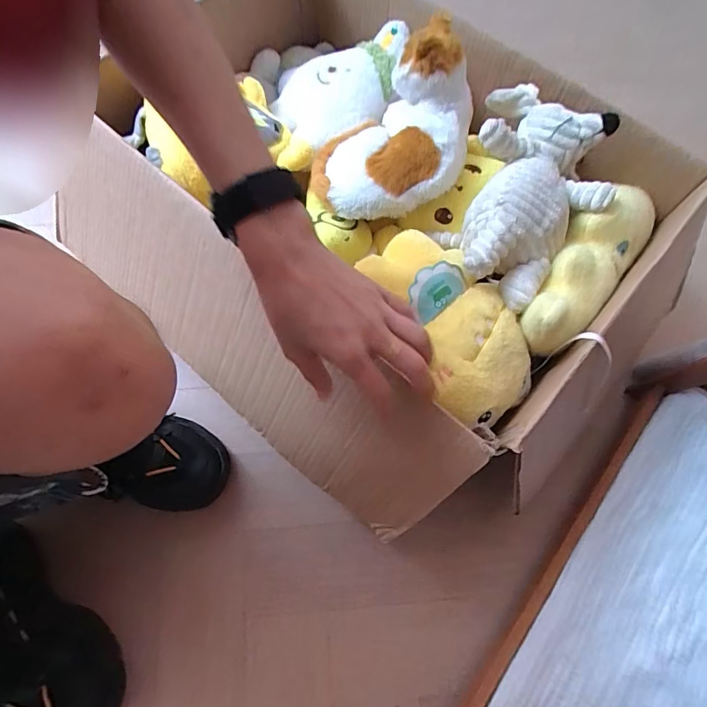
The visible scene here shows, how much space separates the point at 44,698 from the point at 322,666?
28.6cm

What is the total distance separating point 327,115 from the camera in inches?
23.62

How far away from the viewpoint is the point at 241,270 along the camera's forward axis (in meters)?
0.439

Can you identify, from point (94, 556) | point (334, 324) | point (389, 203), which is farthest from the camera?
point (94, 556)

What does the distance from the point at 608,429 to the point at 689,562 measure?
0.181 meters

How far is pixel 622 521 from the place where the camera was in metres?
0.533

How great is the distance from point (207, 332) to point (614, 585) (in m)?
0.557

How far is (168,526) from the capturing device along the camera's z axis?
0.560 m

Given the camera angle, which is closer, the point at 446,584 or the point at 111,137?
the point at 111,137

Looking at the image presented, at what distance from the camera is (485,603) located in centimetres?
53.6

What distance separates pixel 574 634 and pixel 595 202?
473 mm

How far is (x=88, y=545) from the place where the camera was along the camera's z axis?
537 millimetres

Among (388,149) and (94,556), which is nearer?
(388,149)

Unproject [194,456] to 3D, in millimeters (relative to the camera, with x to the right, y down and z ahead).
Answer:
(-196, 127, 539)

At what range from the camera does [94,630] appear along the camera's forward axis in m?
0.508

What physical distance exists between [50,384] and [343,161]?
42.1cm

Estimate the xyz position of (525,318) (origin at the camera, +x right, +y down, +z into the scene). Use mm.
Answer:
(163, -32, 423)

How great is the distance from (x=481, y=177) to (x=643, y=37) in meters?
0.570

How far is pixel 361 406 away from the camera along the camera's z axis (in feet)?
1.386

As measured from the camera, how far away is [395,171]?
47.2cm

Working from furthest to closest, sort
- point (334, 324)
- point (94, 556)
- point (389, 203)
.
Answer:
point (94, 556), point (389, 203), point (334, 324)

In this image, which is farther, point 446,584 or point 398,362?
point 446,584

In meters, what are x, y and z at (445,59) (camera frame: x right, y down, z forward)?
(0.097, -0.309, 0.483)
